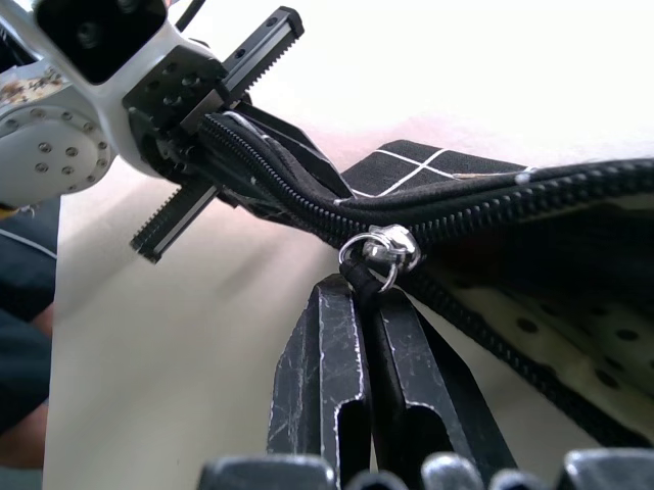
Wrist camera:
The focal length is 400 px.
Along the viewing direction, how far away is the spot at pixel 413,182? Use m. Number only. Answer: 0.136
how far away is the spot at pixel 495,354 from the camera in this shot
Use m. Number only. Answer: 0.082
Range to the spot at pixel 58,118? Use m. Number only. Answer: 0.188
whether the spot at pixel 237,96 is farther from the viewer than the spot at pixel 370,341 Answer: Yep
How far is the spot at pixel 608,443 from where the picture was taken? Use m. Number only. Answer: 0.086
